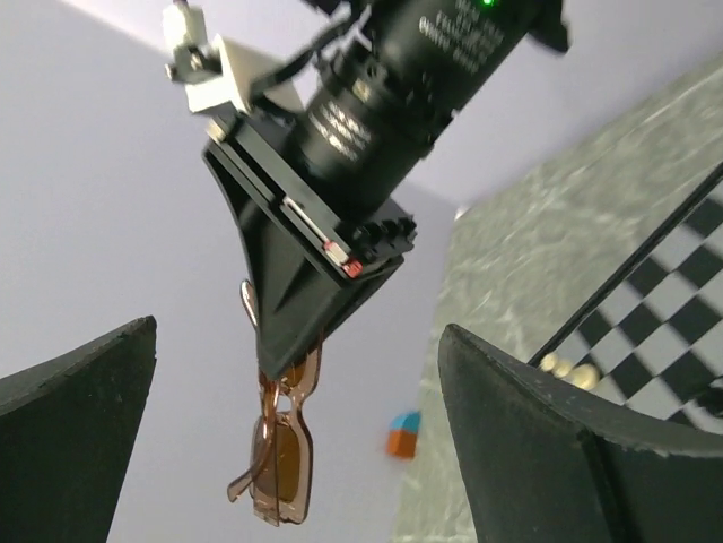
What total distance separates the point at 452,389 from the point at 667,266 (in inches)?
17.27

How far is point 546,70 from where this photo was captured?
680 millimetres

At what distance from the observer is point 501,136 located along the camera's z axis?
2.636ft

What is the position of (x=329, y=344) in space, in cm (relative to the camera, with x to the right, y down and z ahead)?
(-5.4, 11.8, 79.1)

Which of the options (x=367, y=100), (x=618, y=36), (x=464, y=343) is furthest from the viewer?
(x=618, y=36)

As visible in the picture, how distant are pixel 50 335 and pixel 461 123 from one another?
0.68 metres

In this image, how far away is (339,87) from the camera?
205 mm

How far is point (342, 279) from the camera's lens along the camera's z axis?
0.22 meters

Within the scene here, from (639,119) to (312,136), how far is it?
57.4 cm

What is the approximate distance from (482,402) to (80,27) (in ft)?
2.92

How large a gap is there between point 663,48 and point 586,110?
0.12 meters

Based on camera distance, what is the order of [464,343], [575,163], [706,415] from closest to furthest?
[464,343]
[706,415]
[575,163]

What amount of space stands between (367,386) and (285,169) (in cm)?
63.0

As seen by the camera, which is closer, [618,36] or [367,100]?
[367,100]

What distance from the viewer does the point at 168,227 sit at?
717mm

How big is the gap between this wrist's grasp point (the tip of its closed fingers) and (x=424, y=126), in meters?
0.11

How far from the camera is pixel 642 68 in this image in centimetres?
64.5

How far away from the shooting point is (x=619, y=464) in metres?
0.06

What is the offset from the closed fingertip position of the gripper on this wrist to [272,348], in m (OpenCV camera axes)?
(-0.027, 0.022, 0.106)

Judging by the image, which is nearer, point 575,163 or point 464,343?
point 464,343

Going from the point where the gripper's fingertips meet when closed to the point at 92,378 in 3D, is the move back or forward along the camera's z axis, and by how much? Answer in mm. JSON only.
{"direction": "back", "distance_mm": 46}

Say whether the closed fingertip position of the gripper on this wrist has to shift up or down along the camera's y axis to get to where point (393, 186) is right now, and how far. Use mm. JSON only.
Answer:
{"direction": "up", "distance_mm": 58}

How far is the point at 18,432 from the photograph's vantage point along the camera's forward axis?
76mm

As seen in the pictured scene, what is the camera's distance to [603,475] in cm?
6.8

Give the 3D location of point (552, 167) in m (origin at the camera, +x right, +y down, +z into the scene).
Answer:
(0.283, -0.154, 0.755)

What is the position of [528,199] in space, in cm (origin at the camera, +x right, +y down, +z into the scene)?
(25.5, -11.1, 78.0)

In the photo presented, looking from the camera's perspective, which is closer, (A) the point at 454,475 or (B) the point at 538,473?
(B) the point at 538,473
